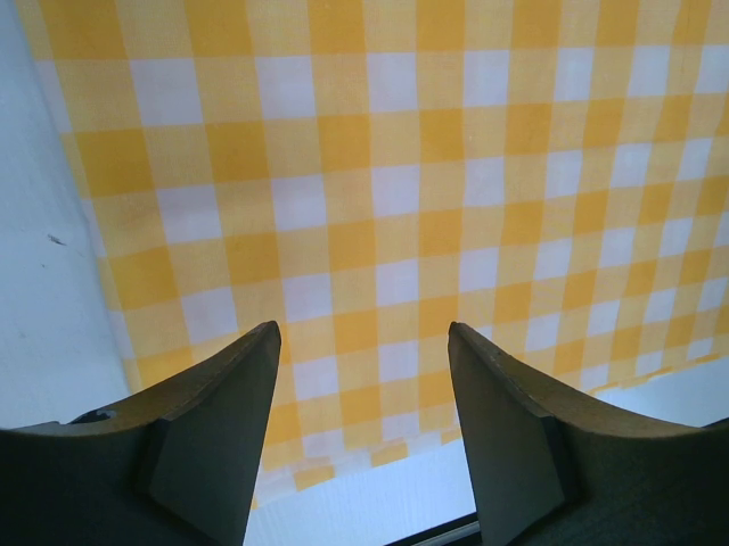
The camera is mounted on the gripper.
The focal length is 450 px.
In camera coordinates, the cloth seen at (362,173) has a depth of 22.1 centimetres.
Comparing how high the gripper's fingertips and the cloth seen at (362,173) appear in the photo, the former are lower.
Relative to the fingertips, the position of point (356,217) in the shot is higher.
